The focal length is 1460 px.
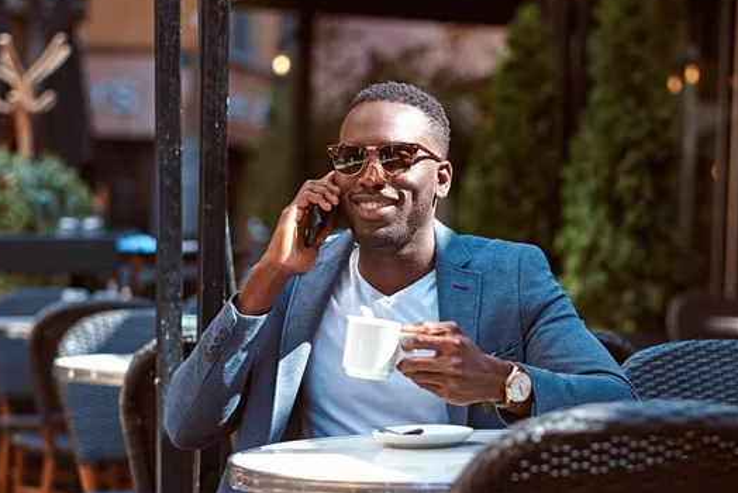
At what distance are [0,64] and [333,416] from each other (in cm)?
943

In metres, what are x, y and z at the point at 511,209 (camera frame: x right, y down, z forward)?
(0.88, -0.23, 8.94)

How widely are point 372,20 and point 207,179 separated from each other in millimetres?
9901

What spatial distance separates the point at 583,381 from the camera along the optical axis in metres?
2.52

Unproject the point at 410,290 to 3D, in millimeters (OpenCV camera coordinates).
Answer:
(81, 87, 2848)

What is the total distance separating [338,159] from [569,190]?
5.31m

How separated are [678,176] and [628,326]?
0.83 metres

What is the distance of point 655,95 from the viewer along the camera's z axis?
744 centimetres

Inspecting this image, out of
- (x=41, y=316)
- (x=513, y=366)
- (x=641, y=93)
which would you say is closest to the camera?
(x=513, y=366)

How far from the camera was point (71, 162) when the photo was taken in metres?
11.8

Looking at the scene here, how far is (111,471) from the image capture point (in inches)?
196

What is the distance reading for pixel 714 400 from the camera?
301 centimetres

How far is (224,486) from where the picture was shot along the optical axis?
277cm

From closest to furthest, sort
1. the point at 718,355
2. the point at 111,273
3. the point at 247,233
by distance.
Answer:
the point at 718,355, the point at 111,273, the point at 247,233

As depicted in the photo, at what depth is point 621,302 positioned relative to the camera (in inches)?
296

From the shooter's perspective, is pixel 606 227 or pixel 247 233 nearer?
pixel 606 227

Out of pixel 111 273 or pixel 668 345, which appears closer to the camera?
pixel 668 345

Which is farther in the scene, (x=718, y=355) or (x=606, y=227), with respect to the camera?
(x=606, y=227)

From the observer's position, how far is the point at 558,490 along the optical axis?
70.2 inches

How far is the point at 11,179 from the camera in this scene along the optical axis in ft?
29.8

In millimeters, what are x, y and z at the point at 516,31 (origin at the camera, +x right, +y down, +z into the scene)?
(894, -1304, 8875)

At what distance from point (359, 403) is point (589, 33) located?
20.5 feet

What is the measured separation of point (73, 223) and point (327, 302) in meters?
6.58
